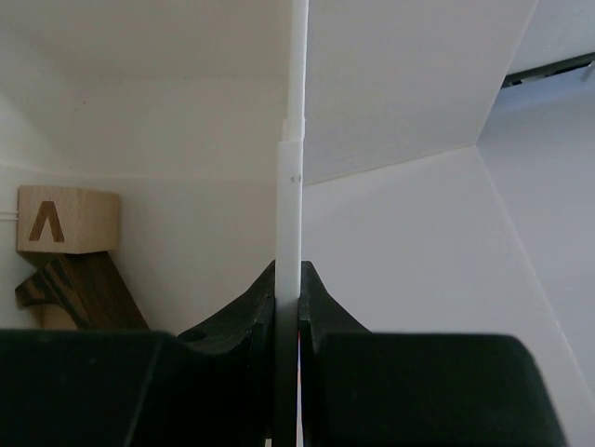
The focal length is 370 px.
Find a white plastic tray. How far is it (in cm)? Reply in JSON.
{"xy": [290, 186], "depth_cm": 10.2}
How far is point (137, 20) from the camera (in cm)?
17.5
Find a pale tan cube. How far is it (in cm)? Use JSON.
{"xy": [68, 219], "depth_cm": 16.9}
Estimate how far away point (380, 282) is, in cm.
62.7
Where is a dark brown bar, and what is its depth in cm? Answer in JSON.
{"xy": [79, 290], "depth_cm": 16.8}
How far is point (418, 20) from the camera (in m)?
0.412
